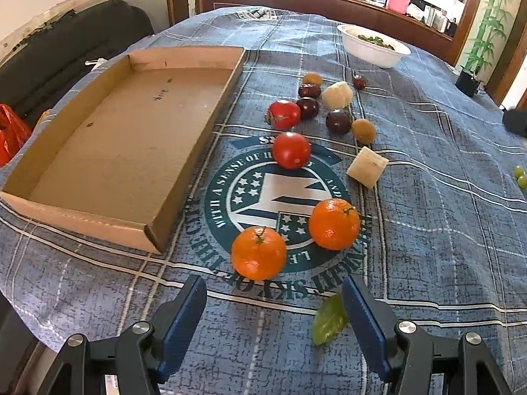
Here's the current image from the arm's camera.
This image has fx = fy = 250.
<question>how wide the glossy round orange at (258,254) is (mm)? Reply in plain English.</question>
<answer>Best guess: 33 millimeters.</answer>
<question>Camera-to-glossy round orange at (258,254) range (mm)? Reply in plain English.</question>
<answer>Roughly 140 millimeters.</answer>
<question>What distance is there between the cardboard tray at (107,171) and the white bowl at (380,56) (mm)? Reply in plain English.</question>
<answer>I get 453 millimeters.</answer>
<question>Depth-wise, which is further back, the white bowl or the cardboard tray? Reply in plain English.</question>
<answer>The farther one is the white bowl.</answer>
